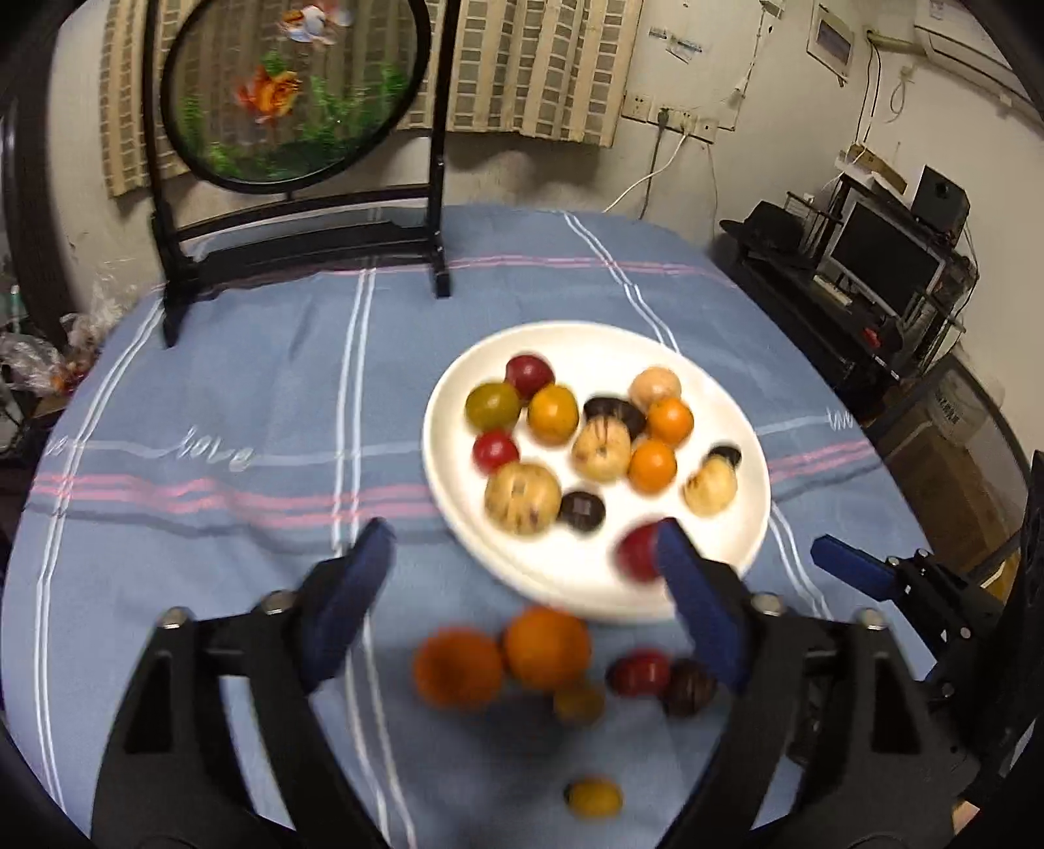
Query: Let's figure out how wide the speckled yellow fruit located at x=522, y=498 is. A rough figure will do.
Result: That'd be about 4 centimetres.
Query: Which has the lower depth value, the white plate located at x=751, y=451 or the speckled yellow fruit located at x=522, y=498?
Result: It's the speckled yellow fruit.
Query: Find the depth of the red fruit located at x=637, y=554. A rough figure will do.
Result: It's roughly 20 centimetres from the lens.
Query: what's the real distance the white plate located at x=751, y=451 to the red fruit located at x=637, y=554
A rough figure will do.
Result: The distance is about 15 centimetres.
